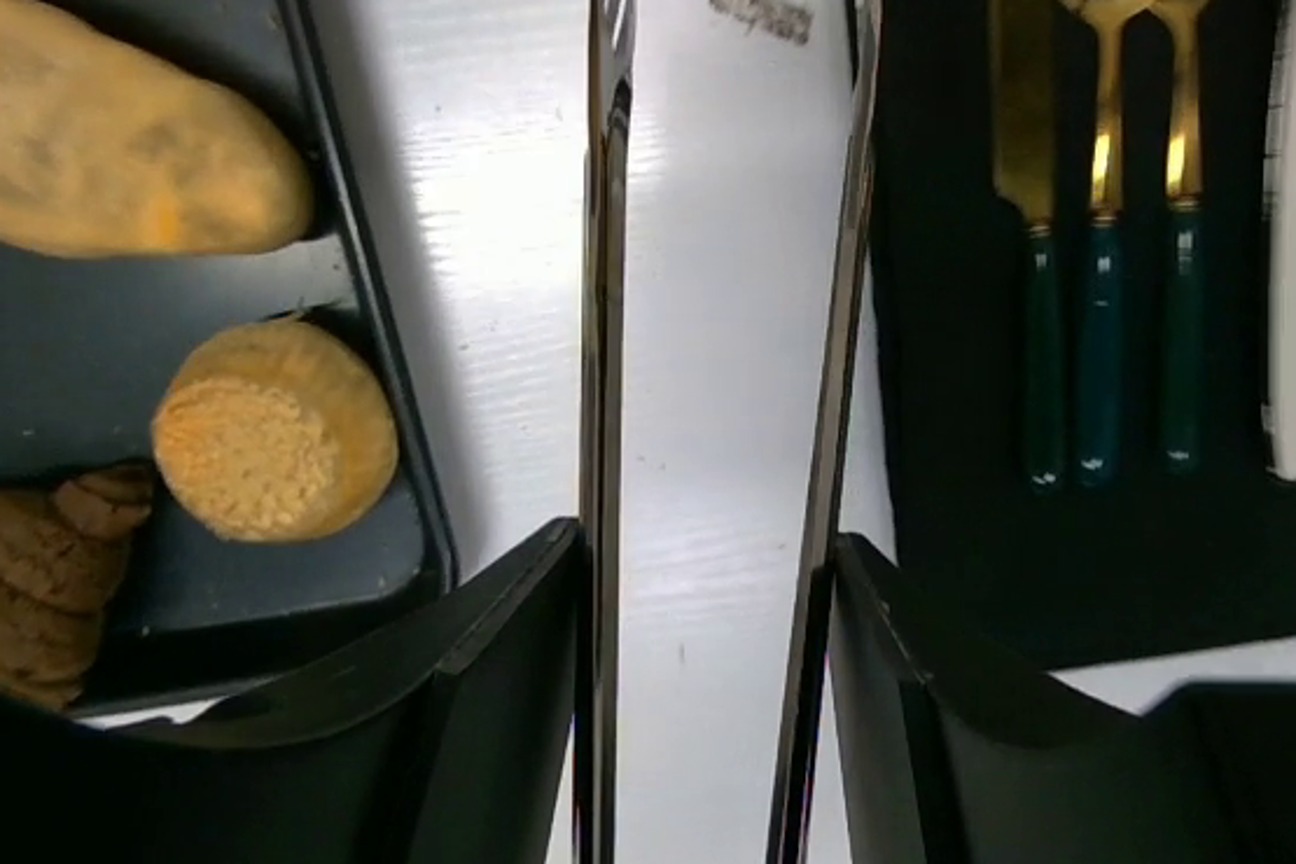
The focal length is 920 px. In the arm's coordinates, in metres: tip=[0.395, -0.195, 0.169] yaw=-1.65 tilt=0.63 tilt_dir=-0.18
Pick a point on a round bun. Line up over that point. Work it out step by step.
Round bun: at (274, 426)
Spot straight below the gripper: (691, 382)
Gap right in the image ≈ -0.113 m
Gap up in the image ≈ -0.004 m
Image right, in the arm's axes = (cos(yaw), sin(yaw)) = (cos(-1.65), sin(-1.65)) = (-0.079, -0.997)
Image up, in the arm's axes = (-sin(yaw), cos(yaw)) = (0.997, -0.079)
Move = gap right × image right + gap up × image up = -0.113 × (-0.079, -0.997) + (-0.004) × (0.997, -0.079) = (0.005, 0.113) m
New position = tip + move = (0.395, -0.195) + (0.005, 0.113) = (0.400, -0.082) m
Distance to move = √(0.005² + 0.113²) = 0.113 m
Already lined up (within 0.02 m)? 0.113 ≥ 0.02, so no
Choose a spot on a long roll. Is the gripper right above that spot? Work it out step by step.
Long roll: at (134, 155)
Spot straight below the gripper: (691, 382)
Gap right in the image ≈ -0.141 m
Gap up in the image ≈ 0.066 m
Image right, in the arm's axes = (cos(yaw), sin(yaw)) = (cos(-1.65), sin(-1.65)) = (-0.079, -0.997)
Image up, in the arm's axes = (-sin(yaw), cos(yaw)) = (0.997, -0.079)
Move = gap right × image right + gap up × image up = -0.141 × (-0.079, -0.997) + 0.066 × (0.997, -0.079) = (0.077, 0.135) m
New position = tip + move = (0.395, -0.195) + (0.077, 0.135) = (0.472, -0.060) m
Distance to move = √(0.077² + 0.135²) = 0.155 m
Lined up (within 0.02 m)? 0.155 ≥ 0.02, so no
